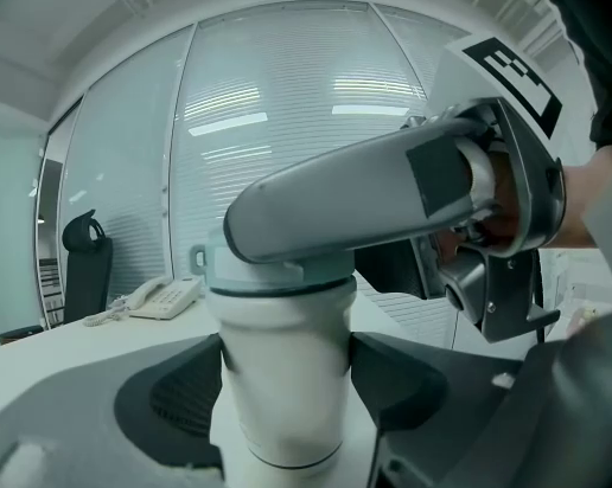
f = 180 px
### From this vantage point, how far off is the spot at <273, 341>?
0.063 m.

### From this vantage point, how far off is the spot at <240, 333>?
0.065 m.

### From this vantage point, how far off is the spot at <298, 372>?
0.066 m.

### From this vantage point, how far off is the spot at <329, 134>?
0.574 m.

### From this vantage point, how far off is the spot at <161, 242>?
0.559 m.

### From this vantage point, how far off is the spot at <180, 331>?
0.304 m.

